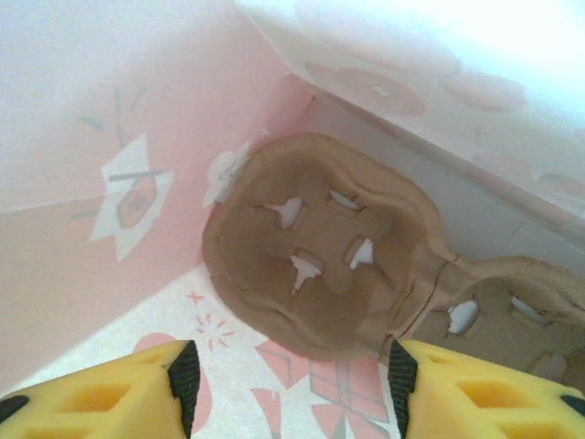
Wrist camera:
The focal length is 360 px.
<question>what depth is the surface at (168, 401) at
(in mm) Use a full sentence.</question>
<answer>The depth of the surface at (168, 401) is 78 mm.</answer>
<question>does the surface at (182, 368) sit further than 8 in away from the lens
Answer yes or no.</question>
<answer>no</answer>
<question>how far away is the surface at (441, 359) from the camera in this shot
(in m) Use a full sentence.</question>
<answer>The surface at (441, 359) is at a depth of 0.079 m.</answer>
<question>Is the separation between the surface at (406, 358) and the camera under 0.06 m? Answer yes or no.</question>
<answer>no</answer>
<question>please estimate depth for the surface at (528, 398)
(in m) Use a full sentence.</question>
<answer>In camera coordinates, the surface at (528, 398) has a depth of 0.064 m.</answer>
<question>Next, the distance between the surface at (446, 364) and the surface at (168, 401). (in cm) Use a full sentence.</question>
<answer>The surface at (446, 364) and the surface at (168, 401) sit about 6.1 cm from each other.</answer>
